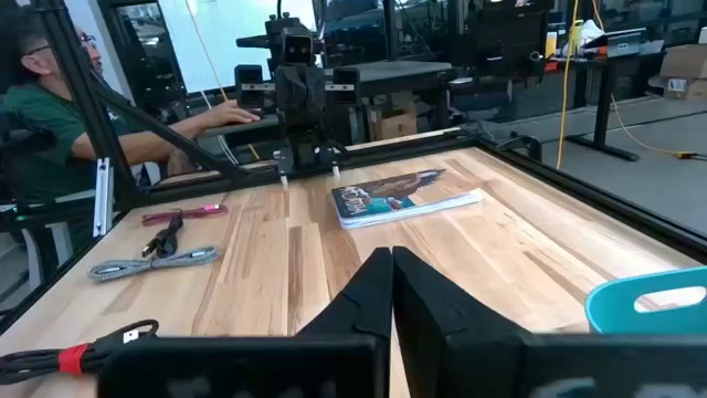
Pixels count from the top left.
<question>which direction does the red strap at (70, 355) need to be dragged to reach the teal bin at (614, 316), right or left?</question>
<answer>Right</answer>
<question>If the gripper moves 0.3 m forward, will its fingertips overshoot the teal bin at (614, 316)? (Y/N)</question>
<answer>Y</answer>
